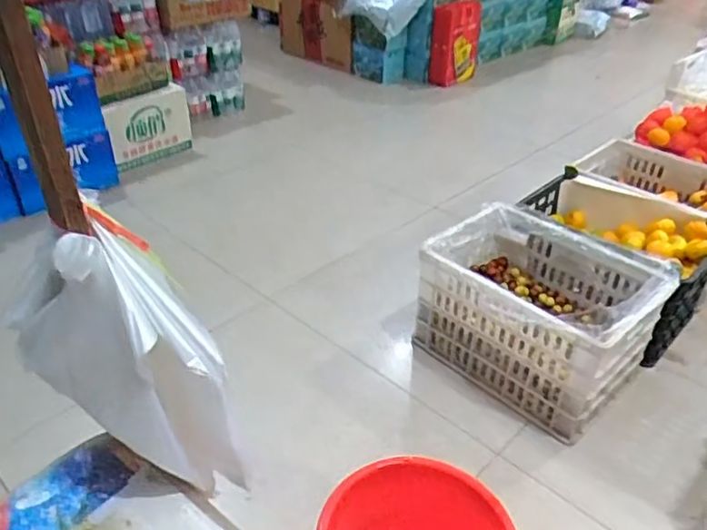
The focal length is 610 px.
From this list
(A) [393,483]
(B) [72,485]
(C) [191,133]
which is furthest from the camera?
(C) [191,133]

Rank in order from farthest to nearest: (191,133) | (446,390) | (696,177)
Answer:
(191,133), (696,177), (446,390)

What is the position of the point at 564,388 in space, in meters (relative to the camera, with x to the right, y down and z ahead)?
(0.461, 0.271, 1.342)

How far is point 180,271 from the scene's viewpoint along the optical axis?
1901 mm

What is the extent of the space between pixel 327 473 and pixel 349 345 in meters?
0.426

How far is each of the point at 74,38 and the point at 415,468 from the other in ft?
7.204

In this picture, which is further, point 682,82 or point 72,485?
point 682,82

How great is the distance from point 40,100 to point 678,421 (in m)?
1.453

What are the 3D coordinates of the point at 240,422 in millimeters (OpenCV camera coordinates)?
(-242, 337, 1312)

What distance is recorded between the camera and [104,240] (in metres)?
0.596

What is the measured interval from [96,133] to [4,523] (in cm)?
198.4

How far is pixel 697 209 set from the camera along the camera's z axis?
1877 mm

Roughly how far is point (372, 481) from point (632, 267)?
2.772ft

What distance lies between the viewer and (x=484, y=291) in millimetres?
1377

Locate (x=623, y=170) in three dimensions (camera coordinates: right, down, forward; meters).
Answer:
(0.899, -0.316, 2.044)

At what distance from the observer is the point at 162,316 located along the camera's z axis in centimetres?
61.9

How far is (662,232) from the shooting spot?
5.388 ft

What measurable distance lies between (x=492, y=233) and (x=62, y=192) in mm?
1302

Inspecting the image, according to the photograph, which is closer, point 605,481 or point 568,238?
point 605,481

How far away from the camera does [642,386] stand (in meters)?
1.523

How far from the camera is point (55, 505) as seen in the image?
0.672m

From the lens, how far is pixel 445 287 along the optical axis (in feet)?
4.953

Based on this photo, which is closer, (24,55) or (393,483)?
(24,55)
